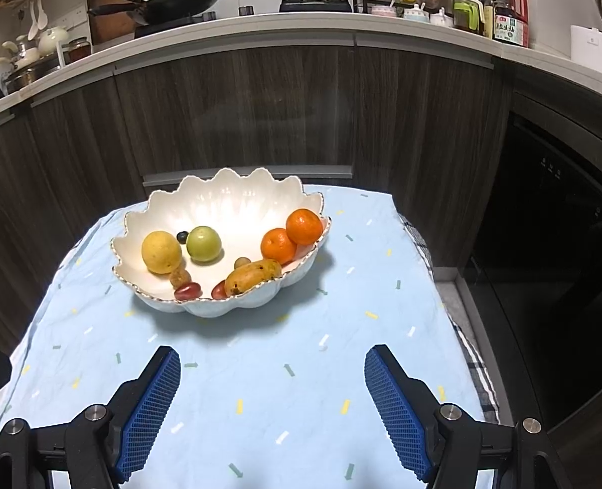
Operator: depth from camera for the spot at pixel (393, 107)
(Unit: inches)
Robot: 26.2 in
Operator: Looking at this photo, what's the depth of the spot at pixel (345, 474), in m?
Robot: 0.200 m
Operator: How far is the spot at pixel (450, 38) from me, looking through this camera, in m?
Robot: 0.523 m
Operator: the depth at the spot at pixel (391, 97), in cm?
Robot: 65.0 cm
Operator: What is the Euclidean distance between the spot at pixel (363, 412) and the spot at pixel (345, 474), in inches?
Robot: 2.4 in
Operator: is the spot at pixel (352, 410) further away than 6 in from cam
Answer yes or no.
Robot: Yes
